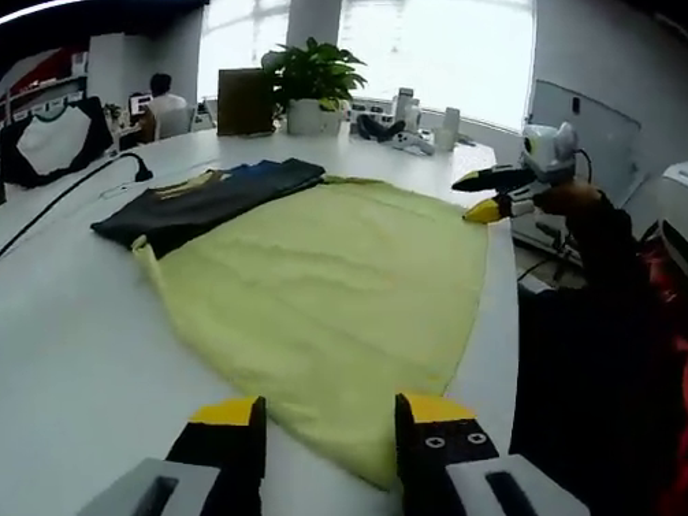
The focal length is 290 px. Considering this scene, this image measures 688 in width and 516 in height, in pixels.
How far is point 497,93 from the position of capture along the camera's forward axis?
1.760 meters

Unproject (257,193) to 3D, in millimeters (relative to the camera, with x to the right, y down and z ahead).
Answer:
(-109, -82, 346)

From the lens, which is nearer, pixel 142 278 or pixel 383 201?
pixel 142 278

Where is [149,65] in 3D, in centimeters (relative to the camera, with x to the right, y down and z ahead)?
(-339.0, -349.0, 334.1)

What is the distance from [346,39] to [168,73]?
131.18 inches

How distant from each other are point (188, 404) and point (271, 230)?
0.628 feet

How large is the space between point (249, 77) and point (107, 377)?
103.3 centimetres

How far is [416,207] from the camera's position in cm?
37.4

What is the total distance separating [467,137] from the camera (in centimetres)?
150.9

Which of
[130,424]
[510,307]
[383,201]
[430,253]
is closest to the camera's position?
[130,424]

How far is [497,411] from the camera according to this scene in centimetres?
12.6

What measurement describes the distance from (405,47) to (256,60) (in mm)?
1812

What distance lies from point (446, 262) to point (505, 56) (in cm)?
237.6

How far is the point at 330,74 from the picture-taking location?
812 millimetres

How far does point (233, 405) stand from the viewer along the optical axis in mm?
94

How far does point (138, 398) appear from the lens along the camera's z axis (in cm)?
10.9

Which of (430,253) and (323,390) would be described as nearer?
(323,390)

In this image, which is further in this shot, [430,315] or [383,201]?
[383,201]

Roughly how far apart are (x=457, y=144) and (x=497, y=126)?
37.07 inches

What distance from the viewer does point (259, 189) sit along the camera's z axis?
1.174ft

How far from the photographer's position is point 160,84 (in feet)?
6.259

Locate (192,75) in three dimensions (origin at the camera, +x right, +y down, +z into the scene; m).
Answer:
(-2.229, -2.754, 3.213)

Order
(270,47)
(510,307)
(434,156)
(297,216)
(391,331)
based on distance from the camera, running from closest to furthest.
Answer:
(391,331) < (510,307) < (297,216) < (434,156) < (270,47)
